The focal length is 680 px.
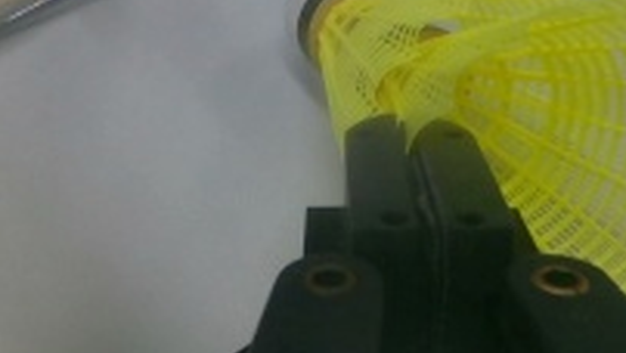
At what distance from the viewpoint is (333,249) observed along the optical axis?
0.276 feet

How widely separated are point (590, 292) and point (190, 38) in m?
0.163

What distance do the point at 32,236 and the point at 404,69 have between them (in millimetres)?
116

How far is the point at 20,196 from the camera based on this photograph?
0.192 m

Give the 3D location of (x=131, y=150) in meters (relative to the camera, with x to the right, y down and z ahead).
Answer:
(-0.051, -0.008, 0.191)

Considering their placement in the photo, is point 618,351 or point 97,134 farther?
point 97,134

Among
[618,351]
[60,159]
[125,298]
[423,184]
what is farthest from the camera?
[60,159]

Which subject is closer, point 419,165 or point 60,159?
point 419,165

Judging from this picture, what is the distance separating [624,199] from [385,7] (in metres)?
0.065

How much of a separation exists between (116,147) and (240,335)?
6.9 cm

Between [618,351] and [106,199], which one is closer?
[618,351]

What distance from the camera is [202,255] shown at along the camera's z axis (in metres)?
0.170

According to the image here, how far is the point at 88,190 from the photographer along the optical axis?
0.616 ft

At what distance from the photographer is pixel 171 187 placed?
7.18 inches

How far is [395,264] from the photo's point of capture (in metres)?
0.079

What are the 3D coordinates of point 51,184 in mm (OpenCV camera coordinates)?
(-73, 2, 192)

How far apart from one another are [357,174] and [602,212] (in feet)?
0.247

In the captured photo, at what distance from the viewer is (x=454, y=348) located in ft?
0.260

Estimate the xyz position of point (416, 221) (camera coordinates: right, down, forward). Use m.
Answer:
(0.012, 0.005, 0.080)

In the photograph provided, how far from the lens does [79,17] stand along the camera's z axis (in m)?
0.223

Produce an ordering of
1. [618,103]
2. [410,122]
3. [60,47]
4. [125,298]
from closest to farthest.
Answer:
1. [410,122]
2. [618,103]
3. [125,298]
4. [60,47]

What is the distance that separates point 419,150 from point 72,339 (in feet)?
0.359

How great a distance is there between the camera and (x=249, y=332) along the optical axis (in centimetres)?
15.8
